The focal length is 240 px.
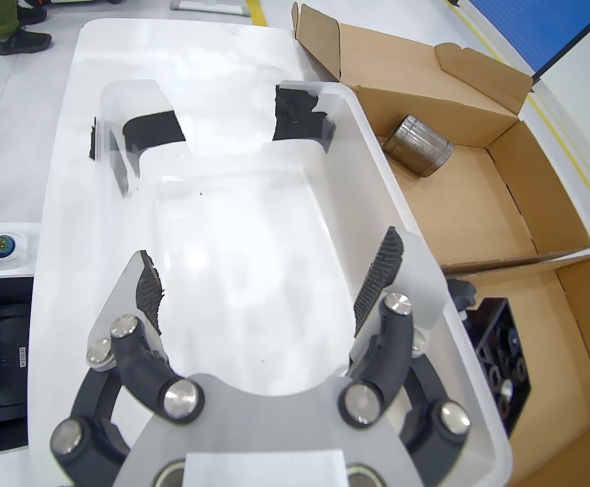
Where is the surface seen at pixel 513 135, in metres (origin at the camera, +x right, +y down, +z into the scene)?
(0.341, -0.166, 0.362)

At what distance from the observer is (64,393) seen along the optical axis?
15.5cm

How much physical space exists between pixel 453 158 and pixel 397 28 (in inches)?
82.55

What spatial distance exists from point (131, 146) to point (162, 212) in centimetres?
6.6

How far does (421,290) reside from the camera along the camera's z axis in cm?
8.6

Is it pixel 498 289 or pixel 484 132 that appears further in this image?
pixel 484 132

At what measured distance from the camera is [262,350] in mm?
204

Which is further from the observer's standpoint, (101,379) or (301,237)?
(301,237)

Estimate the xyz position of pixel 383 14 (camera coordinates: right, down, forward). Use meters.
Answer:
(0.701, -1.804, 1.761)

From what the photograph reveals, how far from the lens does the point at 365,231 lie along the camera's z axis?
0.720 ft

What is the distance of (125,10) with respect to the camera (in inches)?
44.19

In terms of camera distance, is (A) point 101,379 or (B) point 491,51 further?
(B) point 491,51

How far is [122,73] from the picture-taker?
262mm

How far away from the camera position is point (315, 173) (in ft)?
0.938

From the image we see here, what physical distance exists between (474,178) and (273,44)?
376mm

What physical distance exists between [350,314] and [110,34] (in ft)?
1.538

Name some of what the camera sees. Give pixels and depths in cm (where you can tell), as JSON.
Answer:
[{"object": "metal cylinder", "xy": [419, 144], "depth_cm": 29.0}, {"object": "clear plastic bin", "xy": [366, 132]}]

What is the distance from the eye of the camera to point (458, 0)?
2211mm
